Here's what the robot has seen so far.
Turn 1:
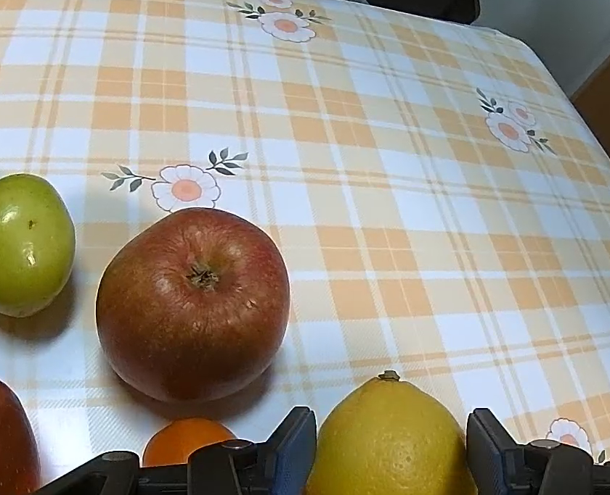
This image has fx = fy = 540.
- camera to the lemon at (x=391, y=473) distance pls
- about 135 millimeters
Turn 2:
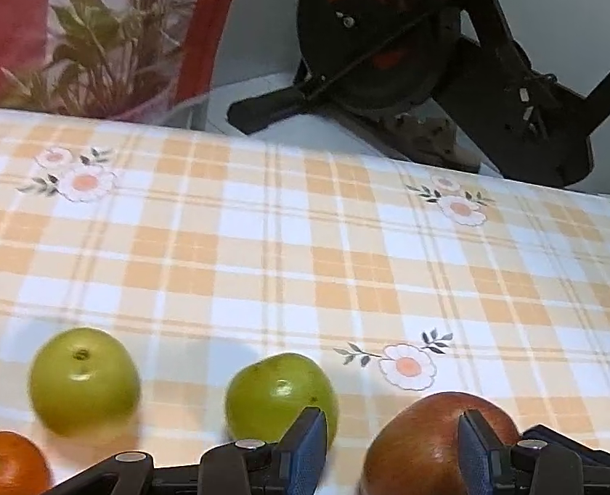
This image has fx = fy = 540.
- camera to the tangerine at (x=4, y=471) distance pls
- about 161 millimeters
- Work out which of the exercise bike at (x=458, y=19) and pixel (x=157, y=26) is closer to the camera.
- pixel (x=157, y=26)
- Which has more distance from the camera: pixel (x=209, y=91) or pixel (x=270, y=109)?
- pixel (x=270, y=109)
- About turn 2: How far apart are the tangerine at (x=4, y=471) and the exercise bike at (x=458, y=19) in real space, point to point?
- about 1207 millimeters
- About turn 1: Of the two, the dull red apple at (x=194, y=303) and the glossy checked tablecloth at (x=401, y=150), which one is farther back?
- the glossy checked tablecloth
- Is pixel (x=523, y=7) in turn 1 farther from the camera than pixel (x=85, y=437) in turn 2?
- yes
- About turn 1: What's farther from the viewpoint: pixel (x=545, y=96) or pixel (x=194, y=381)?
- pixel (x=545, y=96)
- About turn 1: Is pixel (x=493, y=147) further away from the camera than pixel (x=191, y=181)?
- yes
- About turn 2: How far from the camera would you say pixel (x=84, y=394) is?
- about 186 millimeters
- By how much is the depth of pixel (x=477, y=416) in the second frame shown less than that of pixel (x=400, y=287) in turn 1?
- 119 millimeters
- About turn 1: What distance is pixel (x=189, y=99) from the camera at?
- about 275 millimeters
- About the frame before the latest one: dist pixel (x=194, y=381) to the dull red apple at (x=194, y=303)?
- about 25 millimeters
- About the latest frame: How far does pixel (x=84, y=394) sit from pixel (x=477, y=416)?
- about 140 millimeters
